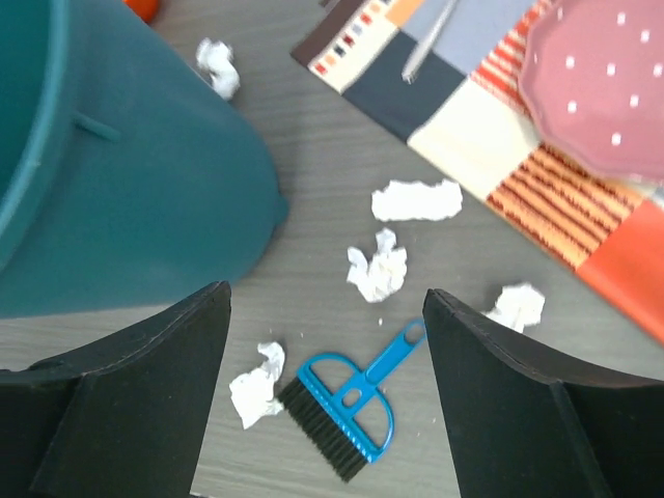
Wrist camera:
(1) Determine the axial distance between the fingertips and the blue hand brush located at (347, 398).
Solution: 5.4 cm.
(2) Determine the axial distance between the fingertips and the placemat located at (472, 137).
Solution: 23.5 cm.
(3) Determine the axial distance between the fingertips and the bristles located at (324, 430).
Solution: 3.1 cm.
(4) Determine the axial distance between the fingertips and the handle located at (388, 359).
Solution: 7.8 cm.
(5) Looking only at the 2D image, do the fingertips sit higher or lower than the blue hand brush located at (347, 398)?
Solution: Higher.
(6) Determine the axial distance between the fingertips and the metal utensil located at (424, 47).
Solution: 32.4 cm.
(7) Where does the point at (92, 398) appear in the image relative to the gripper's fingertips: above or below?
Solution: Below.
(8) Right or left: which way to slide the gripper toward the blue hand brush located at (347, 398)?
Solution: Right.
